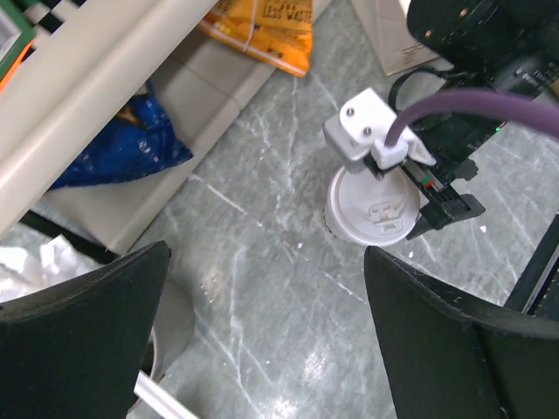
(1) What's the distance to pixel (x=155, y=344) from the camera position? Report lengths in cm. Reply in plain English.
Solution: It's about 25.4 centimeters away.
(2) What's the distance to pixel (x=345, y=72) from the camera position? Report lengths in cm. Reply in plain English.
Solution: It's about 46.9 centimeters away.
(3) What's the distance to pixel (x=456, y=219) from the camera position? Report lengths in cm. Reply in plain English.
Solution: It's about 25.4 centimeters away.
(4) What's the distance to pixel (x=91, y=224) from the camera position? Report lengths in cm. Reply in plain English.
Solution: It's about 38.5 centimeters away.
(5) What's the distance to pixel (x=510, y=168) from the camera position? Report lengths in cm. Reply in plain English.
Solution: It's about 46.3 centimeters away.
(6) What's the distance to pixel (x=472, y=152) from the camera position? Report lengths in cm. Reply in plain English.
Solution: It's about 27.7 centimeters away.
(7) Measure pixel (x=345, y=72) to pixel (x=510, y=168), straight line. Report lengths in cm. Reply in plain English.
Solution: ~26.1 centimeters
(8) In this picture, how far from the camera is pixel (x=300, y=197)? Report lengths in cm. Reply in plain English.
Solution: 43.6 centimeters.
